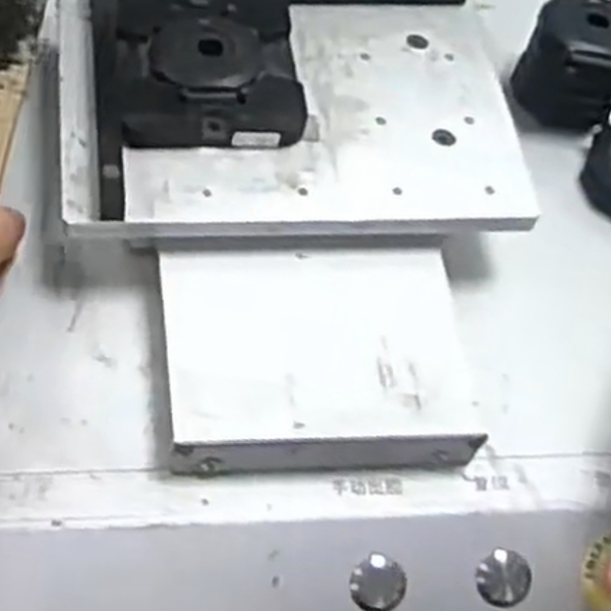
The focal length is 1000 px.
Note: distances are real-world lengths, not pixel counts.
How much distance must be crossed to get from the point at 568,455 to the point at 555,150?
0.556 ft

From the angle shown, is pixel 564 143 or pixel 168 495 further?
pixel 564 143

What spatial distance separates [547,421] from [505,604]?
0.257ft

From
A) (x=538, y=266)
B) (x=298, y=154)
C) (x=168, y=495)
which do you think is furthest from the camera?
(x=538, y=266)

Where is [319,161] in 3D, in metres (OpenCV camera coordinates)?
(0.005, -0.061, 0.433)

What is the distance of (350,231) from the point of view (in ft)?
1.401

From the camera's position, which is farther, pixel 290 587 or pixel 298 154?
pixel 298 154

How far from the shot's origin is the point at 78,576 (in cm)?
36.1

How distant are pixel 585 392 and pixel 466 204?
0.094m

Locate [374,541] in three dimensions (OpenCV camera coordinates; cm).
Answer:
(2.6, 9.2, 39.3)

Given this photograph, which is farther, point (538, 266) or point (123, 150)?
point (538, 266)

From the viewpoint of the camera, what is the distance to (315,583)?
0.383 m

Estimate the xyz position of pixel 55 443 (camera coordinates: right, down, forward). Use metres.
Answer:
(-0.099, 0.055, 0.381)

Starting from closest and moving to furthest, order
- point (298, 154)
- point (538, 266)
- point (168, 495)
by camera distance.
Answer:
point (168, 495)
point (298, 154)
point (538, 266)

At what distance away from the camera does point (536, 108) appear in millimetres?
529

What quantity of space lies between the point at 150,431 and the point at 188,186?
102mm

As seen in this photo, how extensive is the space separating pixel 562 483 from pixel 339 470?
0.295ft

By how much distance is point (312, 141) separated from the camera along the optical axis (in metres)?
0.437

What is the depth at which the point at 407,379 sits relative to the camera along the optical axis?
0.401 metres

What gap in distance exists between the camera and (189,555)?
1.221 feet

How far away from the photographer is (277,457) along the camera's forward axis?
0.385m

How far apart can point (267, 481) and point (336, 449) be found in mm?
29

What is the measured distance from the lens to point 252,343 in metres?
0.396
